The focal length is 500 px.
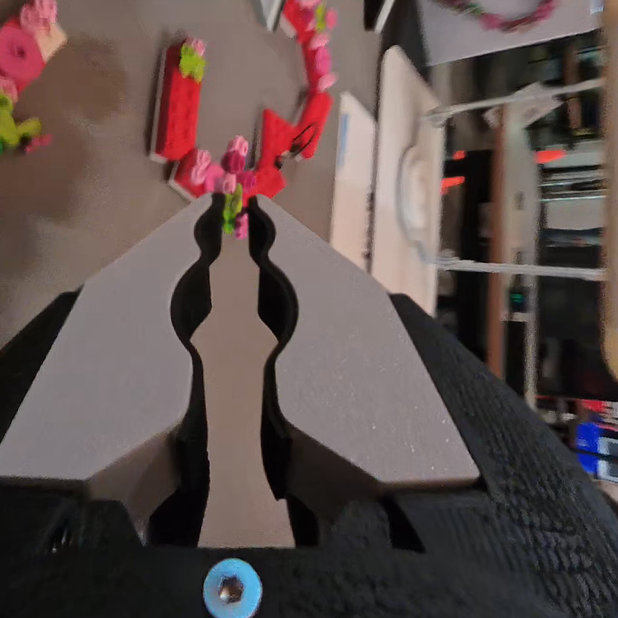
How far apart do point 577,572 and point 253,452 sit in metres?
0.224

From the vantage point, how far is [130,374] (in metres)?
0.078

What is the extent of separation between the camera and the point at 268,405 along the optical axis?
0.078 metres

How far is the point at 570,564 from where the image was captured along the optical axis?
2.56 inches

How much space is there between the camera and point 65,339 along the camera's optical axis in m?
0.082

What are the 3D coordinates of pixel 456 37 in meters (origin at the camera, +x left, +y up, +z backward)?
(-0.139, 0.267, -0.479)

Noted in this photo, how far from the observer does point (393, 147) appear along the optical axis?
418 mm

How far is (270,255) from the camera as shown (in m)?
0.106

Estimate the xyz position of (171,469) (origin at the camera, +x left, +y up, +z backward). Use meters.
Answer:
(0.021, -0.022, -0.073)

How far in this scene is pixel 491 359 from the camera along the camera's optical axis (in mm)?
1562

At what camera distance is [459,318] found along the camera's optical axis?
1.791m

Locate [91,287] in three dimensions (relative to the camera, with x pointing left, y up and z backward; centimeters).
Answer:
(4.3, 0.5, -9.3)

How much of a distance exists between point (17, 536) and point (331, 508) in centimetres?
4.1

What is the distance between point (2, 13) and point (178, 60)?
0.070 meters

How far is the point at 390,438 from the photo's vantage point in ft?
0.245
